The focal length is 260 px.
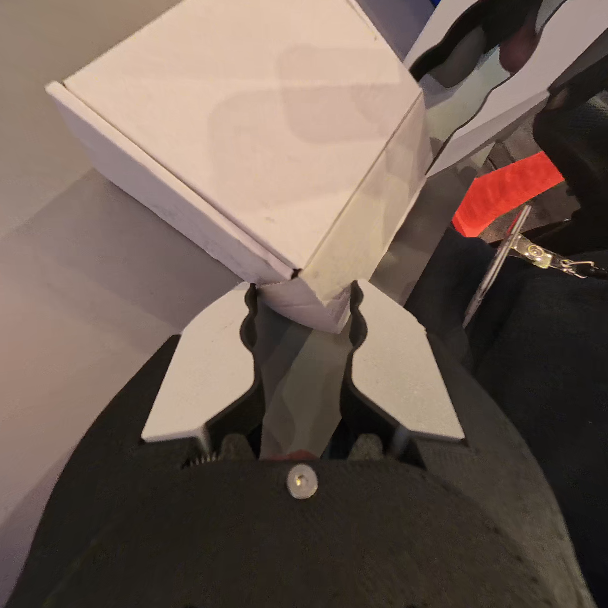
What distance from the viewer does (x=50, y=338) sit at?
0.122 metres

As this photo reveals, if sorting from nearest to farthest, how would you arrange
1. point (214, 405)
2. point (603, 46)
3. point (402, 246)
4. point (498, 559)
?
point (498, 559)
point (214, 405)
point (603, 46)
point (402, 246)

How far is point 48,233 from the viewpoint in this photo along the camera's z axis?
12.6cm

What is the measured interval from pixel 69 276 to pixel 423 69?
249 millimetres

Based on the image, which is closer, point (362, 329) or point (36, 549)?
point (36, 549)

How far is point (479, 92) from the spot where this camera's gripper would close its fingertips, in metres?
0.319

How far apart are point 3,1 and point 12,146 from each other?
7.6 cm

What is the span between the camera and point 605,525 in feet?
0.381

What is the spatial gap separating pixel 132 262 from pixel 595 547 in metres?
0.262

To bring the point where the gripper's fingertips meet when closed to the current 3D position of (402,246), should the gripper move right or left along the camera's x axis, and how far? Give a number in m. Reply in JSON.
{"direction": "right", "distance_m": 0.082}

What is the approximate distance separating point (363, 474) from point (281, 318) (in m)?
0.123

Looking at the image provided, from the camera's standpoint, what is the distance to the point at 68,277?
12.7cm

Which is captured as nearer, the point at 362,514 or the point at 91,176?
the point at 362,514

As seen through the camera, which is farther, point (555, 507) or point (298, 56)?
point (298, 56)

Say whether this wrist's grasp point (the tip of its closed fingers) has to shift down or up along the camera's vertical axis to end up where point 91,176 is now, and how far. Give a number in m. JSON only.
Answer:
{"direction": "up", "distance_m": 0.057}

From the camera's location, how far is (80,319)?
0.417 feet

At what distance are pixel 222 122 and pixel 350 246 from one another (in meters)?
0.076

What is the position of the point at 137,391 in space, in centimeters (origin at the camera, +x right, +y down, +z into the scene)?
(-4.6, 2.4, 7.1)

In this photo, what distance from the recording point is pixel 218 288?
15.4cm

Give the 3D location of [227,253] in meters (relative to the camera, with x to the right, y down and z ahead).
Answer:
(-0.037, -0.024, 0.123)

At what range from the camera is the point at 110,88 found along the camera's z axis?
0.087m

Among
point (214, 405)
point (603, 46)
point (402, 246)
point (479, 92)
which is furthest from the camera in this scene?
point (479, 92)

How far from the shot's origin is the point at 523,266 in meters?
0.213

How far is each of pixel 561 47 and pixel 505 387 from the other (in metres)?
0.184

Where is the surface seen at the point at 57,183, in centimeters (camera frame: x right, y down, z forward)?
(-12.5, -6.1, 12.9)

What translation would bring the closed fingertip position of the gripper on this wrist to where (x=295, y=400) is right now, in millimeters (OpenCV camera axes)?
(-5, 73, 23)

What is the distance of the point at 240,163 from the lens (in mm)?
102
